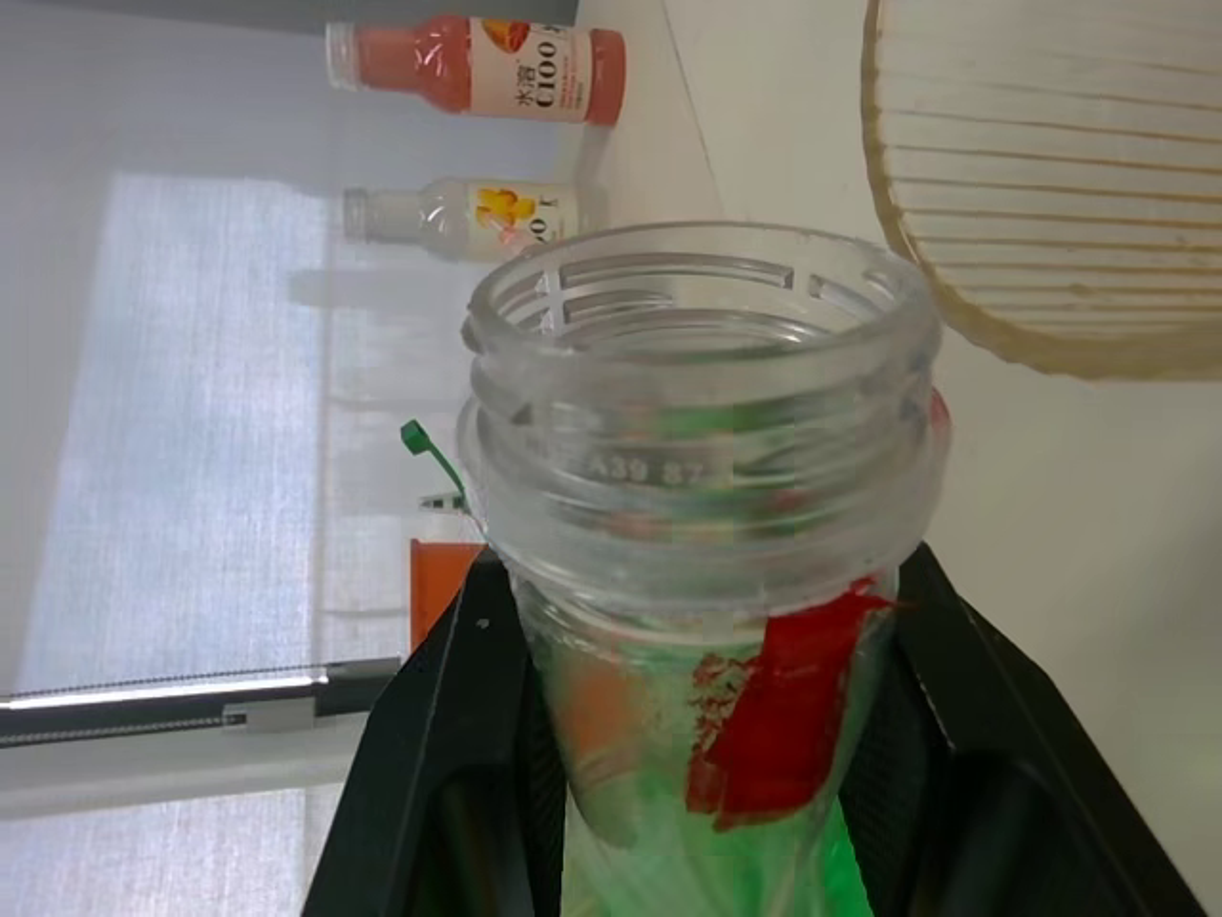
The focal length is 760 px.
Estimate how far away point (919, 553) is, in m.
0.07
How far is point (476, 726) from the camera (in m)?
0.06
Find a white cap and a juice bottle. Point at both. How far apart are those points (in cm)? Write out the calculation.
White cap: at (375, 214), depth ≈ 54.3 cm
Juice bottle: at (499, 67), depth ≈ 49.8 cm
Offset in the image plane ≈ 12.8 cm
Depth offset = 54.3 - 49.8 = 4.5 cm
Total distance = √(offset in the image plane² + depth offset²) = √(12.8² + 4.5²) = 13.6 cm
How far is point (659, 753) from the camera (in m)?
0.06
